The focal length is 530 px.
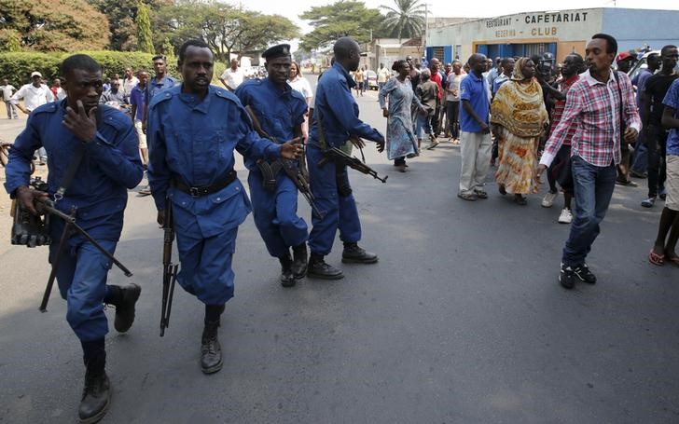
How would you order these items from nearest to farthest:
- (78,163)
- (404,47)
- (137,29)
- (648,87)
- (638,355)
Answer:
(78,163), (638,355), (648,87), (137,29), (404,47)

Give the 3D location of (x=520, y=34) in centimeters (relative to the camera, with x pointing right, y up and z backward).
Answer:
(952, 935, -2778)

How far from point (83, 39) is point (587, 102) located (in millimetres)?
35196

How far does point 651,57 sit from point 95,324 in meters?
8.41

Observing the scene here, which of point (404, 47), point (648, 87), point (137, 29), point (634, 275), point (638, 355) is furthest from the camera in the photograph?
point (404, 47)

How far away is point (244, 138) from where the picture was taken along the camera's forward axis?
3.33 metres

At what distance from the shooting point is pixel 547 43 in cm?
2606

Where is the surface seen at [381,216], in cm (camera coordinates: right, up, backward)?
(50, -6, -629)

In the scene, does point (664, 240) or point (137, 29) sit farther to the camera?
point (137, 29)

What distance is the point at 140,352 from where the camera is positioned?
10.9 ft

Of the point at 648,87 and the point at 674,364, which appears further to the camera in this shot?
the point at 648,87

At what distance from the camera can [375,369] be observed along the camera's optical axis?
3.10m

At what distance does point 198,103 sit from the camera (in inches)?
119

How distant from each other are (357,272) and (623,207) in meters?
3.85

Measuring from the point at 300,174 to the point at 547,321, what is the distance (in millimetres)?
2125

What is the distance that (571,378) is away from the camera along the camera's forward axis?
117 inches

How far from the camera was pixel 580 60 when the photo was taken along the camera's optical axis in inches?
247

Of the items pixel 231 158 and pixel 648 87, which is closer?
pixel 231 158

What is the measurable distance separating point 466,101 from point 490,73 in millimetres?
4678

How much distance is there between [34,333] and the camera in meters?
3.61

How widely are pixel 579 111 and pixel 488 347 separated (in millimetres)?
2038

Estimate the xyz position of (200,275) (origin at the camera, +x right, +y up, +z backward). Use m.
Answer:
(-0.82, -0.37, -3.12)

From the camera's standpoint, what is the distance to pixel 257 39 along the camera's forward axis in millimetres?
60500
